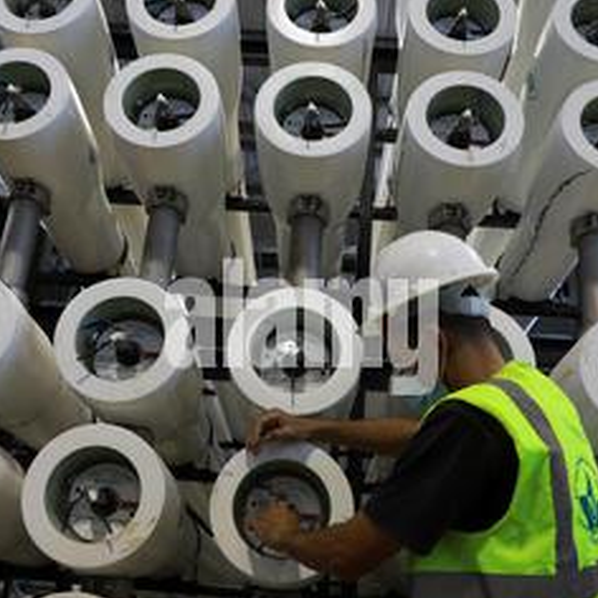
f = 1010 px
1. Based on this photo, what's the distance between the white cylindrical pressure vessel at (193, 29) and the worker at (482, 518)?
Roughly 6.0ft.
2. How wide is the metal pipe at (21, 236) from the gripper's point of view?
Roughly 0.3ft.
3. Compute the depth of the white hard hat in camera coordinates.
Roughly 7.1ft.
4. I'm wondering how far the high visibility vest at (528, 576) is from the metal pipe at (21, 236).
Roughly 5.6ft.
